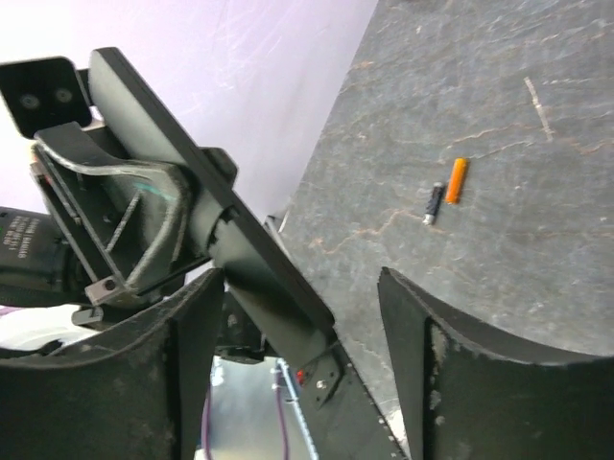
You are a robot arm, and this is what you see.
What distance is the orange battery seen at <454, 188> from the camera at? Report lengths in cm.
around 35.0 centimetres
